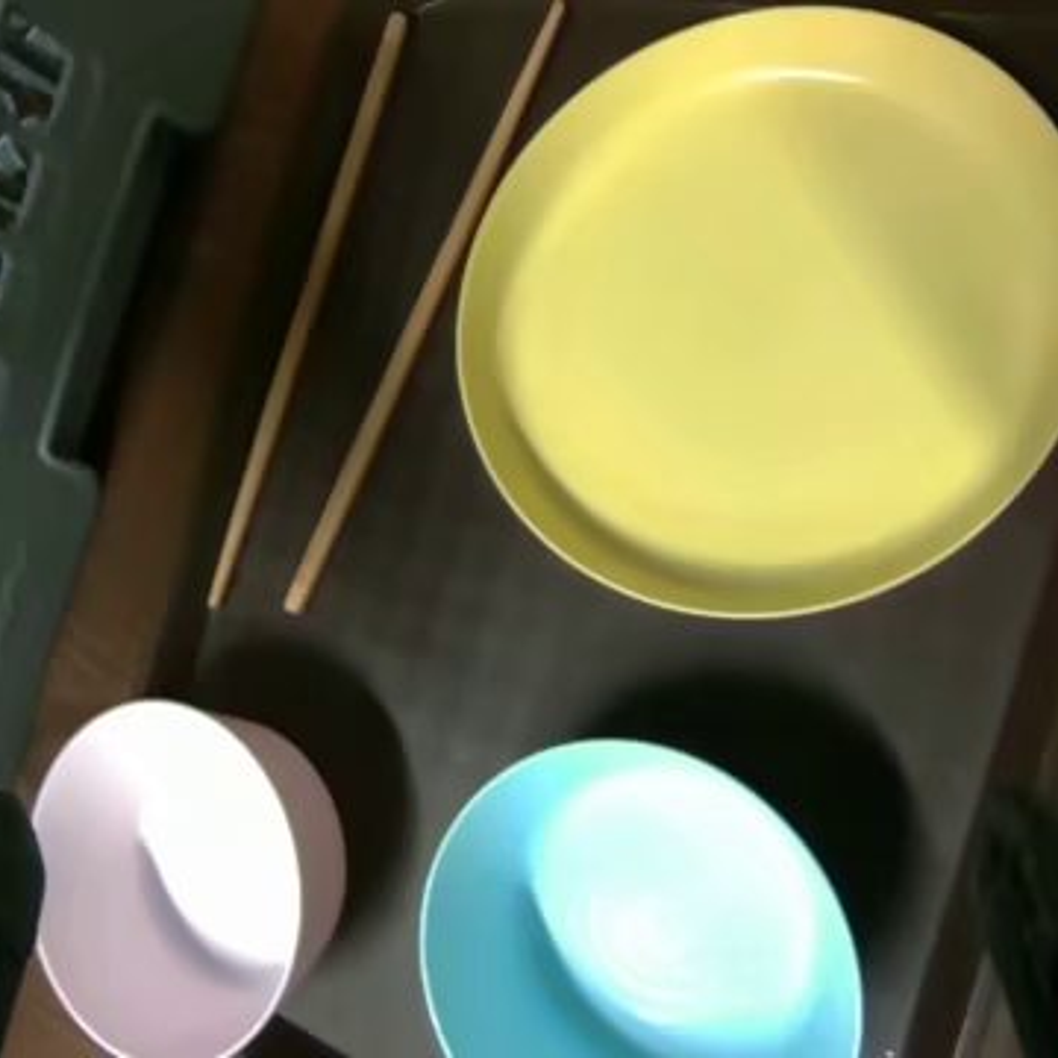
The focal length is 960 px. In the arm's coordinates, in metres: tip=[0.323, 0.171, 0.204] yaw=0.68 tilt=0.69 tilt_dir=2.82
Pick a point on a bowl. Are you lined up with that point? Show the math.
Bowl: at (630, 915)
Where the gripper would land if lowered straight down: (777, 733)
Error right in the image ≈ -0.046 m
Error up in the image ≈ -0.058 m
Image right, in the arm's axes = (cos(yaw), sin(yaw)) = (cos(0.68), sin(0.68)) = (0.778, 0.629)
Image up, in the arm's axes = (-sin(yaw), cos(yaw)) = (-0.629, 0.778)
Move = error right × image right + error up × image up = -0.046 × (0.778, 0.629) + (-0.058) × (-0.629, 0.778) = (0.001, -0.074) m
Target = tip + move = (0.323, 0.171) + (0.001, -0.074) = (0.324, 0.097) m
Distance to move = √(0.001² + (-0.074)²) = 0.074 m
Lined up (within 0.02 m)? 0.074 ≥ 0.02, so no
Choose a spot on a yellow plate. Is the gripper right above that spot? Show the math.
Yellow plate: at (786, 274)
Where the gripper would land if lowered straight down: (777, 733)
Error right in the image ≈ 0.008 m
Error up in the image ≈ 0.140 m
Image right, in the arm's axes = (cos(yaw), sin(yaw)) = (cos(0.68), sin(0.68)) = (0.778, 0.629)
Image up, in the arm's axes = (-sin(yaw), cos(yaw)) = (-0.629, 0.778)
Move = error right × image right + error up × image up = 0.008 × (0.778, 0.629) + 0.140 × (-0.629, 0.778) = (-0.082, 0.114) m
Target = tip + move = (0.323, 0.171) + (-0.082, 0.114) = (0.241, 0.285) m
Distance to move = √((-0.082)² + 0.114²) = 0.140 m
Lined up (within 0.02 m)? 0.140 ≥ 0.02, so no
